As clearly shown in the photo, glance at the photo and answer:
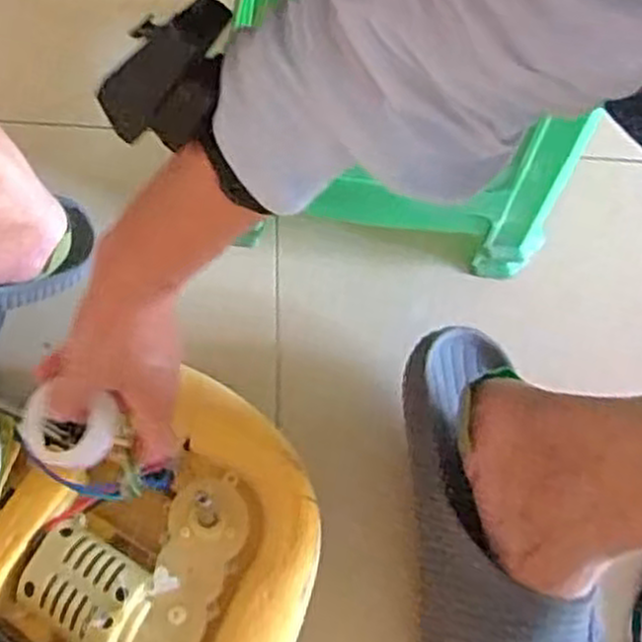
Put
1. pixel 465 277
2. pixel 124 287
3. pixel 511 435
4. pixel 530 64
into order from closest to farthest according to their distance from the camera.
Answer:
1. pixel 530 64
2. pixel 124 287
3. pixel 511 435
4. pixel 465 277

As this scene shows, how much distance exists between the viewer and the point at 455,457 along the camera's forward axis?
552mm

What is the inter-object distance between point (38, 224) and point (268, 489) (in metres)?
0.23

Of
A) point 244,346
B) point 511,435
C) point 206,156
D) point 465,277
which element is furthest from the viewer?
point 465,277

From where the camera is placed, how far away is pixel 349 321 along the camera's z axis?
66.3cm

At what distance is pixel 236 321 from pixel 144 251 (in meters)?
0.29

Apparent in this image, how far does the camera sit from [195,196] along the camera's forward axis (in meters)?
0.32

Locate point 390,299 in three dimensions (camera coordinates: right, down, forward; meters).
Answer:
(0.055, -0.022, 0.674)

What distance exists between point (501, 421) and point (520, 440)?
16 millimetres

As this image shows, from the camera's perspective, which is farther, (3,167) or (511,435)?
(511,435)

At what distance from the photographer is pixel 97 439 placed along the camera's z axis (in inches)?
16.91

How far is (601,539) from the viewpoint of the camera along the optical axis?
45.5cm

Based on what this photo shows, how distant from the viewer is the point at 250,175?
0.30m

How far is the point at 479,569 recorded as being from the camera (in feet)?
1.80

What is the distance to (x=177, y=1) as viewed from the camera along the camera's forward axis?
762 mm

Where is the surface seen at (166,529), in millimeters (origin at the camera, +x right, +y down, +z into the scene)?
(-101, 130, 513)

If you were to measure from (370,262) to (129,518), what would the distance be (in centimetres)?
29.0

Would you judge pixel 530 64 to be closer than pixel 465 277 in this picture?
Yes

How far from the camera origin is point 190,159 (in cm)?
31.5

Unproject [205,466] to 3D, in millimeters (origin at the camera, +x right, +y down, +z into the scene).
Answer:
(-79, 94, 529)

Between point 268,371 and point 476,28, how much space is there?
0.43 meters

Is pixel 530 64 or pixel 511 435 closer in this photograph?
pixel 530 64
